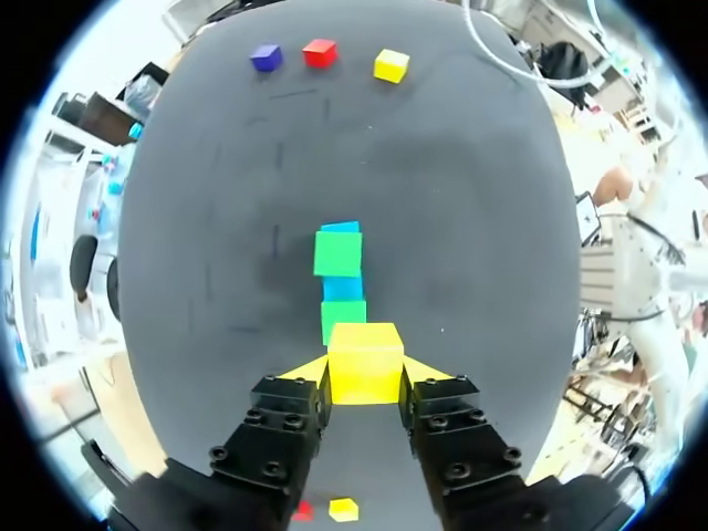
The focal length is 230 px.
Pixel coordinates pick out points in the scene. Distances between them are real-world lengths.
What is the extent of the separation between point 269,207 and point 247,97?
17.0 cm

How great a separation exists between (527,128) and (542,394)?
1.201 feet

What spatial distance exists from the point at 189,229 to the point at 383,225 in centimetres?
21.7

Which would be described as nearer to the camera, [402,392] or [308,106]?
[402,392]

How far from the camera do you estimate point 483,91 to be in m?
0.215

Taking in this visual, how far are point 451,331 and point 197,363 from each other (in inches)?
11.42

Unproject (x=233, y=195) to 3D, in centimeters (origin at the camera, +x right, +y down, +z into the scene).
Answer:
(-13.9, -8.0, 21.0)

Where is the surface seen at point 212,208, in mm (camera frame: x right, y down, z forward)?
(-166, -68, 209)

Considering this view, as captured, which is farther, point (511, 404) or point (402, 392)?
point (511, 404)

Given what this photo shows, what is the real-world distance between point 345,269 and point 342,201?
0.289 feet

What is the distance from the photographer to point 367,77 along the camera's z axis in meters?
0.213

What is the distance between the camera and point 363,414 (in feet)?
0.698

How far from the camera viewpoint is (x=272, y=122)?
8.29 inches

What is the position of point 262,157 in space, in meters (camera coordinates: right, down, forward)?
(-0.109, -0.120, 0.211)

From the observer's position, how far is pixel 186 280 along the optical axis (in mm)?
208

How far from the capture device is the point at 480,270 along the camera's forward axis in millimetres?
215

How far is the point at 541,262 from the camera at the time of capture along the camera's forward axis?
0.216 metres

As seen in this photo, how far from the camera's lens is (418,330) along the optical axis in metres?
0.213

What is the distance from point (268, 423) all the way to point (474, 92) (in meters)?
0.371

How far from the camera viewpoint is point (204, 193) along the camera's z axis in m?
0.209

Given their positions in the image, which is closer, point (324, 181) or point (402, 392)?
point (402, 392)
